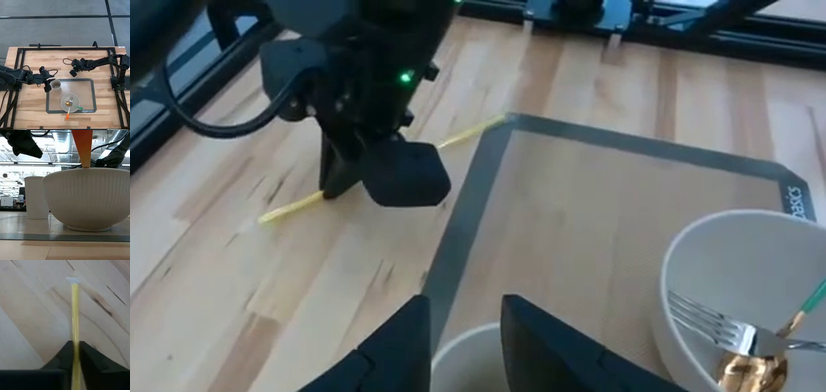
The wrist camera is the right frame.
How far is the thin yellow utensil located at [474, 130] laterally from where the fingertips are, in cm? Right 3.6 centimetres.
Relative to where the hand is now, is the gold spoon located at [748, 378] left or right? Right.
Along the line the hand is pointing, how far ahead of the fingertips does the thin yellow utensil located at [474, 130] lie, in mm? 366 millimetres.
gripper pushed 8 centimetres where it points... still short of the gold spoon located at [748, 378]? Yes.
